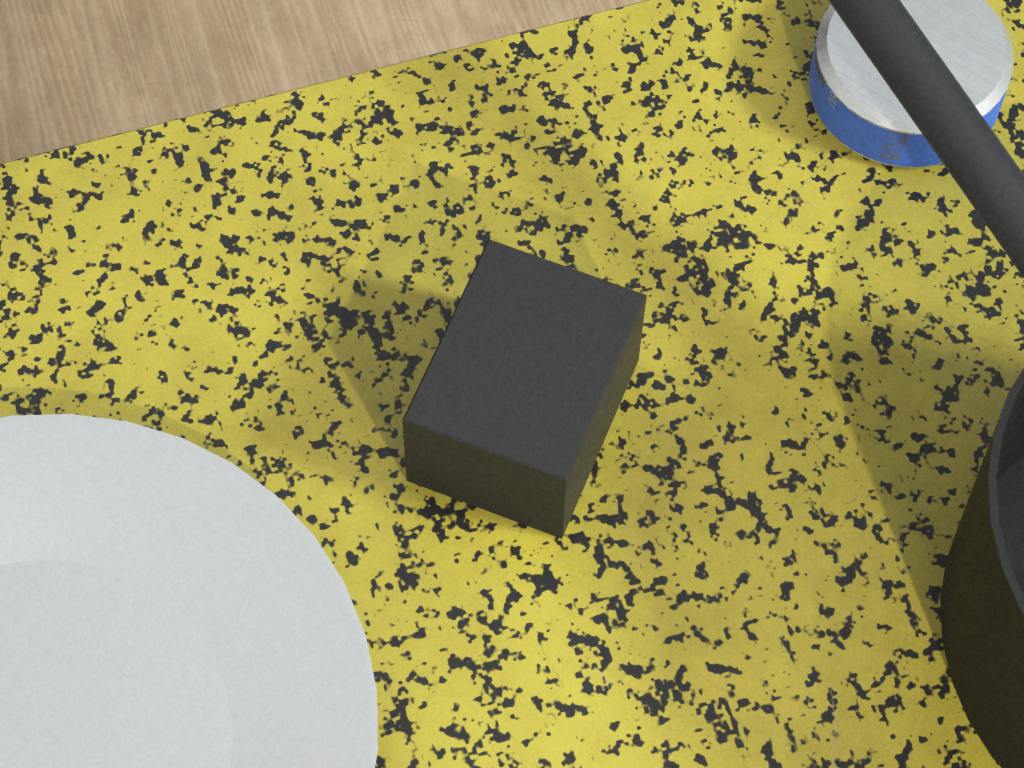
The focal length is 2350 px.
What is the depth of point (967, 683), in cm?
89.5
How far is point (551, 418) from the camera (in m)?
0.901
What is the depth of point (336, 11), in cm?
200.8
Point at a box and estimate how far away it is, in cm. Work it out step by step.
Position in the image: (523, 388)
Edges: (471, 504), (572, 269)
Apparent size = sqrt((572 - 471)**2 + (504 - 269)**2) = 256 px
True size ~ 10.2 cm
Distance = focal length * true size / apparent size = 2350 * 10.2 / 256 = 93.6 cm
